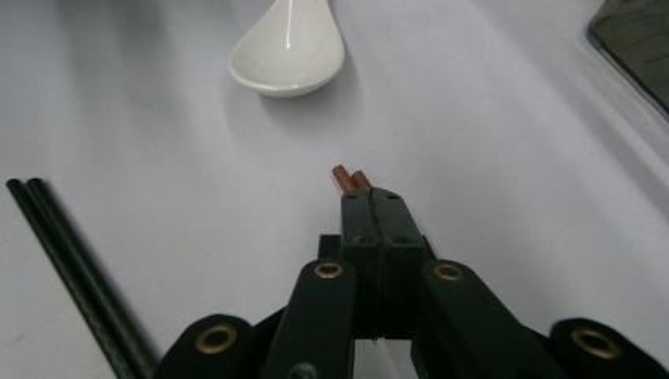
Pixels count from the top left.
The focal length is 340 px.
Input: How far does the camera sit from point column 541, row 236?
Output: about 114mm
Input: Point column 644, row 201 is how far from point column 658, row 183?
Output: about 9mm
Input: Give the 3D distance separating point column 541, row 236 and point column 90, row 161.
Output: about 166mm
